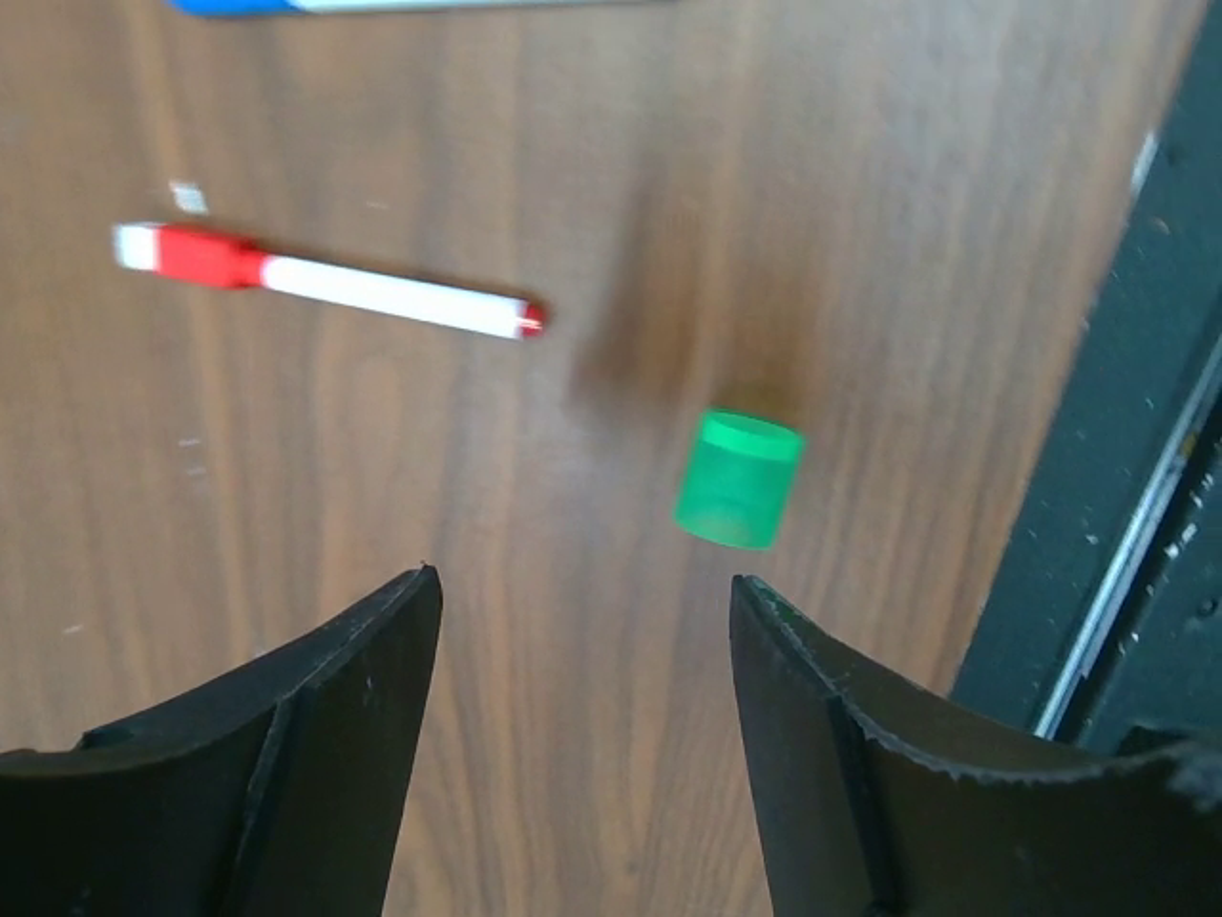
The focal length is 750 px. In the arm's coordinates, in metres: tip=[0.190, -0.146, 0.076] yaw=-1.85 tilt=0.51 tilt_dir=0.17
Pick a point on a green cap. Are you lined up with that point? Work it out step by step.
Green cap: at (737, 478)
Going straight down, the gripper lands at: (643, 471)
Gap right in the picture ≈ 0.027 m
Gap up in the picture ≈ 0.007 m
Picture right, in the arm's axes = (cos(yaw), sin(yaw)) = (cos(-1.85), sin(-1.85)) = (-0.276, -0.961)
Picture up, in the arm's axes = (-sin(yaw), cos(yaw)) = (0.961, -0.276)
Move = gap right × picture right + gap up × picture up = 0.027 × (-0.276, -0.961) + 0.007 × (0.961, -0.276) = (-0.001, -0.028) m
New position = tip + move = (0.190, -0.146) + (-0.001, -0.028) = (0.189, -0.174) m
Length of the move = √((-0.001)² + (-0.028)²) = 0.028 m
Lined up (within 0.02 m)? 0.028 ≥ 0.02, so no
